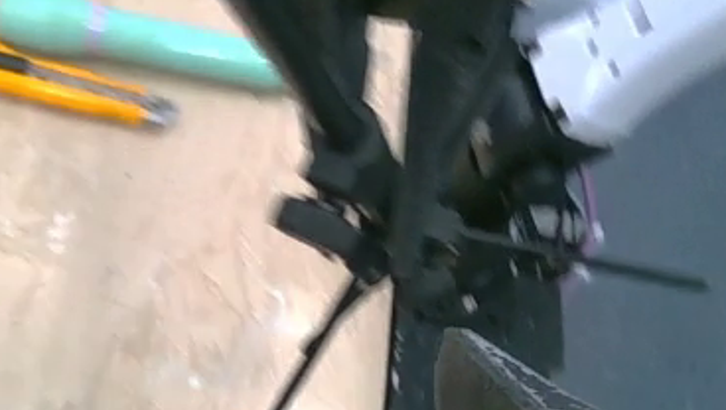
| depth at the spot at [180, 318] | 52.4 cm |
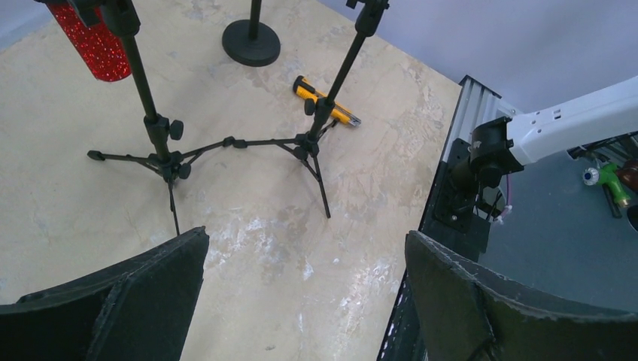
| depth at the spot at [25, 263] | 37.9 cm |
